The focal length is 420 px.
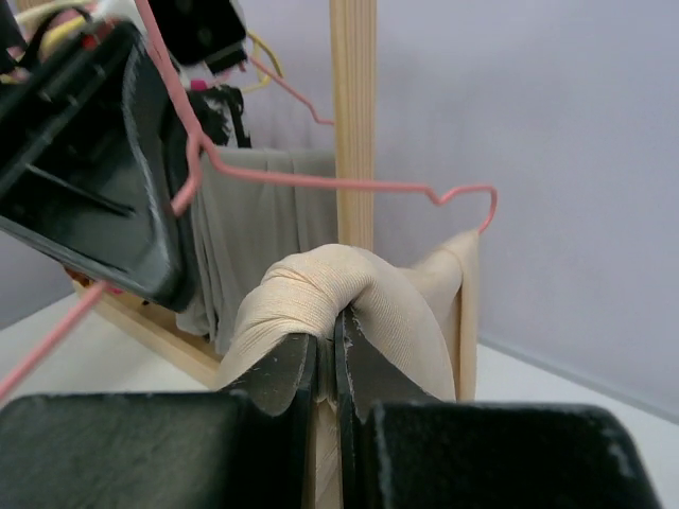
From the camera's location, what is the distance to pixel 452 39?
0.542 meters

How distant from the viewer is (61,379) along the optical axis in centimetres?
63.2

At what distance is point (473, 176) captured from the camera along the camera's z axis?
0.610m

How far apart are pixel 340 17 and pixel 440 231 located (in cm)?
42.4

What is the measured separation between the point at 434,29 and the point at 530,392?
535 mm

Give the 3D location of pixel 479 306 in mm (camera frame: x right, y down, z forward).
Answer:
(237, 83, 705)

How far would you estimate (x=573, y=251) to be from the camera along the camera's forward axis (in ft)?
1.894

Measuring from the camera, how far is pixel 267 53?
0.633 metres

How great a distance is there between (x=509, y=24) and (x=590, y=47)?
0.313 feet

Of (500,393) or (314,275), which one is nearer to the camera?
(314,275)

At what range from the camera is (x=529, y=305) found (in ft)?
2.138

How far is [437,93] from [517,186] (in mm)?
172

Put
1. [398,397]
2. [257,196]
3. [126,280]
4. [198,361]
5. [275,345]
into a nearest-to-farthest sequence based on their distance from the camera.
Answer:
[398,397] < [275,345] < [126,280] < [257,196] < [198,361]

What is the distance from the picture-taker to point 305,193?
0.484 meters

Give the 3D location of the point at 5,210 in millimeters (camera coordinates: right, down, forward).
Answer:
(-121, -17, 149)

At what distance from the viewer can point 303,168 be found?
1.525ft

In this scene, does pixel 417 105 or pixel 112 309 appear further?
pixel 112 309

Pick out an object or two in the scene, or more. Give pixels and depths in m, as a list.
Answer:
- fabric [398,309]: 0.147 m
